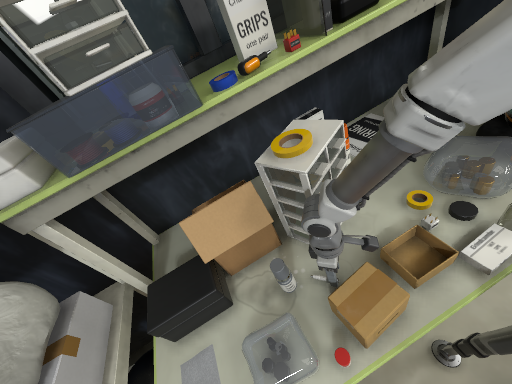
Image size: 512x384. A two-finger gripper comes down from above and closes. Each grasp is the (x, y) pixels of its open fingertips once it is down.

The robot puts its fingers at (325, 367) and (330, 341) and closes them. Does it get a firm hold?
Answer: No

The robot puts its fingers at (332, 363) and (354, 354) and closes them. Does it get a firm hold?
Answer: Yes

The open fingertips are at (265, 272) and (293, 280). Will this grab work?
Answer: Yes

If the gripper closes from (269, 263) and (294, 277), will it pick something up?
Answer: Yes

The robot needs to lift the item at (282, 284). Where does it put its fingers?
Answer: [[271, 278], [290, 265]]

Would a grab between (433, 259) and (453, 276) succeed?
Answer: Yes

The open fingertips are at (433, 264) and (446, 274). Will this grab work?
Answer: Yes

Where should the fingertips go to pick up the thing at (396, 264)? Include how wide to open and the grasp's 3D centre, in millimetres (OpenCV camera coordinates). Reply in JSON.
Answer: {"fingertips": [[429, 264], [442, 281]], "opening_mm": 44, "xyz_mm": [420, 188, 493]}

